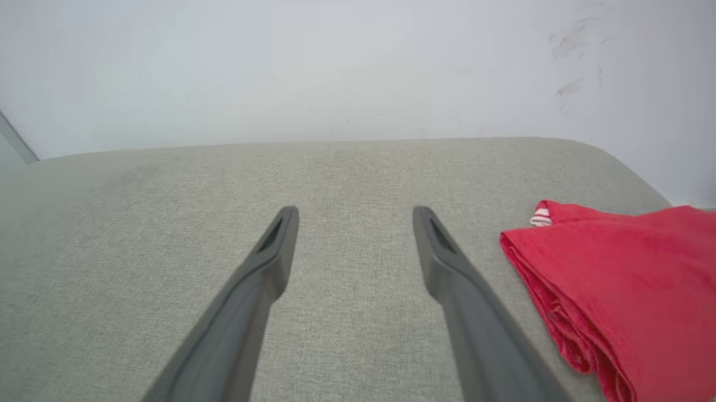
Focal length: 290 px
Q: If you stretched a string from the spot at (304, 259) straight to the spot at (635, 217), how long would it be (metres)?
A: About 0.298 metres.
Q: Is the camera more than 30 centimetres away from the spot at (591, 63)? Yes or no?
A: yes
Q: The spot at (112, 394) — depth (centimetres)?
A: Roughly 18.5 centimetres from the viewpoint.
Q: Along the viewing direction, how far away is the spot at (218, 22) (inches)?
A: Close to 21.2 inches.
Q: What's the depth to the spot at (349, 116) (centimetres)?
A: 62.6 centimetres.
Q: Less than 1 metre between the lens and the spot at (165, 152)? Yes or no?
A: yes
